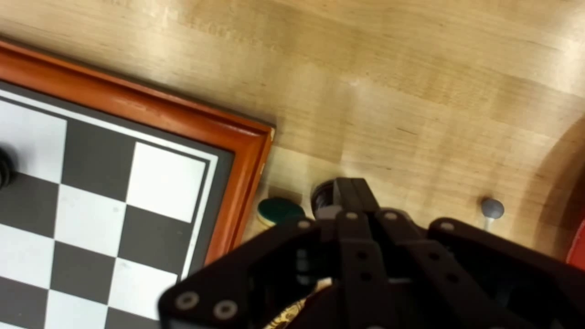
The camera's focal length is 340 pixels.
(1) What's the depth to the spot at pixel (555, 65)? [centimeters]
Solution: Roughly 18.9 cm
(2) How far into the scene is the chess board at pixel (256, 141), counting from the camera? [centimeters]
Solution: Roughly 18.8 cm
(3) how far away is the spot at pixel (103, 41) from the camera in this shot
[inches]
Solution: Roughly 7.5 in
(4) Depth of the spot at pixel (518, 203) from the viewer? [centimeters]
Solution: Roughly 21.3 cm
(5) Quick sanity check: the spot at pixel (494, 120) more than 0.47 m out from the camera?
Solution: No
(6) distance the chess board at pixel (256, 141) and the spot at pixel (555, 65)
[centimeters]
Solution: Roughly 17.4 cm
